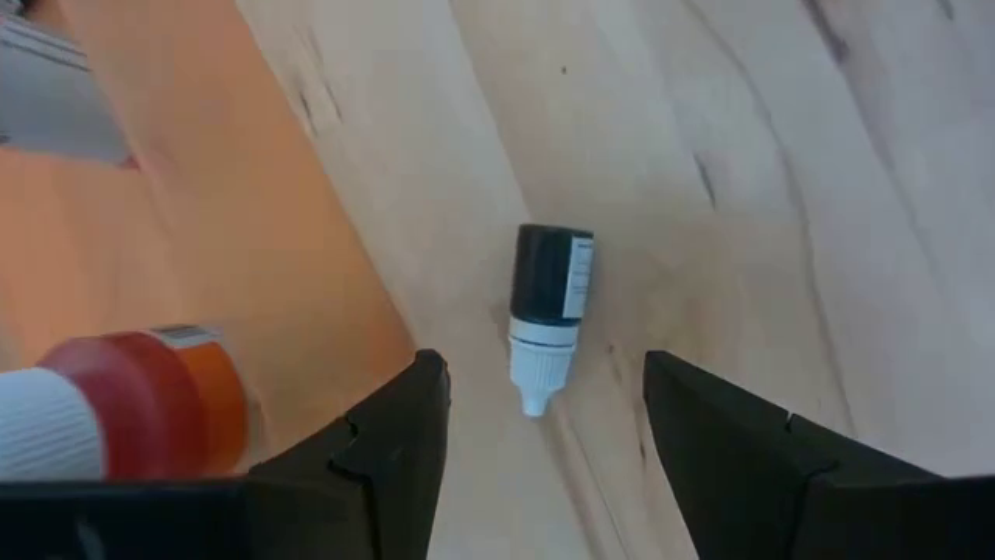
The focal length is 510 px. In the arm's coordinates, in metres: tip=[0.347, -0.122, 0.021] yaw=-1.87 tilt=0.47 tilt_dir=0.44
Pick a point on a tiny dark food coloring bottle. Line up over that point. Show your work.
Tiny dark food coloring bottle: at (548, 305)
Where the gripper would land: (564, 359)
Offset right in the picture ≈ -0.003 m
Offset up in the picture ≈ 0.013 m
Picture right, in the arm's axes = (cos(yaw), sin(yaw)) = (cos(-1.87), sin(-1.87)) = (-0.295, -0.956)
Picture up, in the arm's axes = (-sin(yaw), cos(yaw)) = (0.956, -0.295)
Move = offset right · picture right + offset up · picture up = -0.003 · (-0.295, -0.956) + 0.013 · (0.956, -0.295) = (0.013, -0.001) m
Goal = tip + move = (0.347, -0.122) + (0.013, -0.001) = (0.360, -0.123) m
Length of the move = √(0.013² + (-0.001)²) = 0.013 m
Lined up to begin with (within 0.02 m)? 0.013 < 0.02, so yes
